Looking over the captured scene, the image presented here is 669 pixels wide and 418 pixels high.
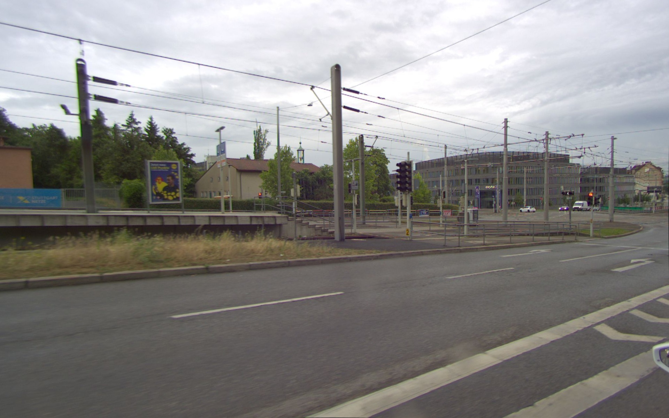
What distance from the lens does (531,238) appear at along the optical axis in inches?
718

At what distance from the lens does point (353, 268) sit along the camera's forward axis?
891 centimetres

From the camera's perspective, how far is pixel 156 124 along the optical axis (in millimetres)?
58407

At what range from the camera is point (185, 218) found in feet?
46.2

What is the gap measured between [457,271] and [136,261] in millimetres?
7822

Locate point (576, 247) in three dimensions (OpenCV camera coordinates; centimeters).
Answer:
(1062, 154, 1522)

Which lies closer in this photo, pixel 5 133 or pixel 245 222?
pixel 245 222

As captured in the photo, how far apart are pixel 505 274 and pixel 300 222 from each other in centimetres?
1122

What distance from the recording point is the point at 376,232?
18691 millimetres

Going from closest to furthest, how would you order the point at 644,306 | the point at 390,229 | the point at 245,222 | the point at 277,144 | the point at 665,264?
the point at 644,306, the point at 665,264, the point at 245,222, the point at 390,229, the point at 277,144

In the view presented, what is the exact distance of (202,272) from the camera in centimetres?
805

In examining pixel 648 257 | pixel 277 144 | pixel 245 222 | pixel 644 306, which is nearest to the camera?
pixel 644 306

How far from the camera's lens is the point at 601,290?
6833mm

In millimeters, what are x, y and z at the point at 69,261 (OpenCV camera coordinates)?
(-5800, 1034, 7445)

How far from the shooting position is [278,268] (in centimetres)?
897

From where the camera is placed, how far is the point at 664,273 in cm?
915

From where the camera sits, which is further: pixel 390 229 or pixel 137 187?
pixel 137 187

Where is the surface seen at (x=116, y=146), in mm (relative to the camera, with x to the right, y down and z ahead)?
(-25337, -7240, 39503)

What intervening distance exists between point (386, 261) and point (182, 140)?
57987 millimetres

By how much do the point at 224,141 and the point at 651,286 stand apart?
1575cm

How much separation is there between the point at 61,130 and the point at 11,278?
55872mm

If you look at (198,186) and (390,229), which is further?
(198,186)

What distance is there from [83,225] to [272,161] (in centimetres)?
2846
